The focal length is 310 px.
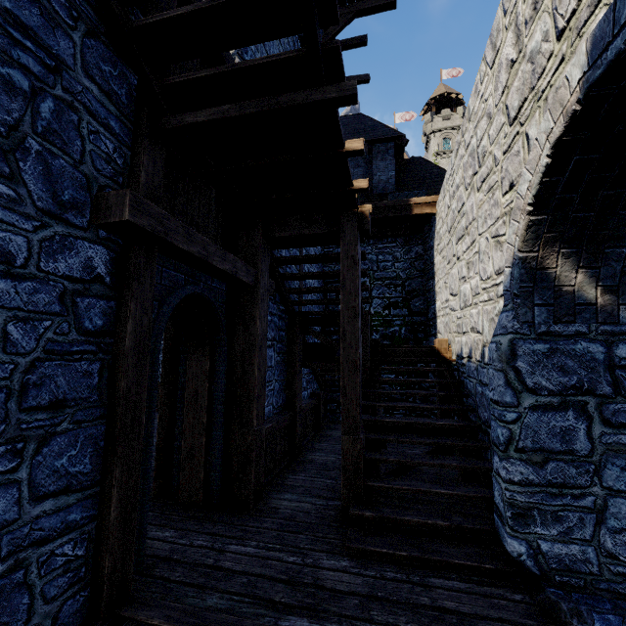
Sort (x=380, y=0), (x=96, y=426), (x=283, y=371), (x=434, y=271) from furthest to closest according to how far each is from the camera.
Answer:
(x=380, y=0), (x=434, y=271), (x=283, y=371), (x=96, y=426)

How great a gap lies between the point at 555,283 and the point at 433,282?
20.3 ft

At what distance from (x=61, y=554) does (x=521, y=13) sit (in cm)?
583

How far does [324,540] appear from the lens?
344cm

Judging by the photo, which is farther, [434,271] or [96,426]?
[434,271]

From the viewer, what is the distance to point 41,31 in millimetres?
2053

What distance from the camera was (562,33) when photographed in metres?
2.29

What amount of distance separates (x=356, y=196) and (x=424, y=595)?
4.39 metres

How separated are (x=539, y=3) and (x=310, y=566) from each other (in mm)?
5407

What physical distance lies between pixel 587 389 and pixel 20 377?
4364 mm

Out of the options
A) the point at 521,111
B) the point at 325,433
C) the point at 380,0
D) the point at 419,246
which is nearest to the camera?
the point at 521,111

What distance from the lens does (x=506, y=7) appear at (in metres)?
3.33

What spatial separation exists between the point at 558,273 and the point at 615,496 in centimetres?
198

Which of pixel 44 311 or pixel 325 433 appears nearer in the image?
pixel 44 311

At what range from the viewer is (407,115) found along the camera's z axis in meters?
41.6

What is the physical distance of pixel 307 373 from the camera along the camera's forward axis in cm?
821

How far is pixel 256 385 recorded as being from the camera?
435 cm

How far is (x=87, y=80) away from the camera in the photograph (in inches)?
93.1

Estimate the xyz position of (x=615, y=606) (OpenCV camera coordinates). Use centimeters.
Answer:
(245, 238, 253)

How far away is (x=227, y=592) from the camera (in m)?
2.70

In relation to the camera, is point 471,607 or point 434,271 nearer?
point 471,607

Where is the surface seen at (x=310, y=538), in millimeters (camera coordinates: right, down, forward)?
(-27, 2503, 3475)

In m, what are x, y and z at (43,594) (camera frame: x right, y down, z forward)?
(-1.71, 1.79, 1.99)
